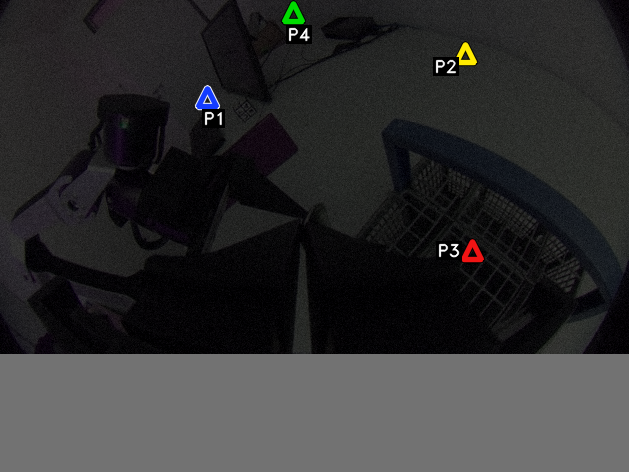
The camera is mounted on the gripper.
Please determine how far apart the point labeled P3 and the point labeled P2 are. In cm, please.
52.4 centimeters.
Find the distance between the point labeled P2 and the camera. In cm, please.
40.7 centimeters.
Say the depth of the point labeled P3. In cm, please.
13.2 centimeters.
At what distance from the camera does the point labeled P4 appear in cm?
126.4 centimeters.
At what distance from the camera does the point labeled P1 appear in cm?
212.9 centimeters.
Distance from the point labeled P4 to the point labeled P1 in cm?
133.4 centimeters.
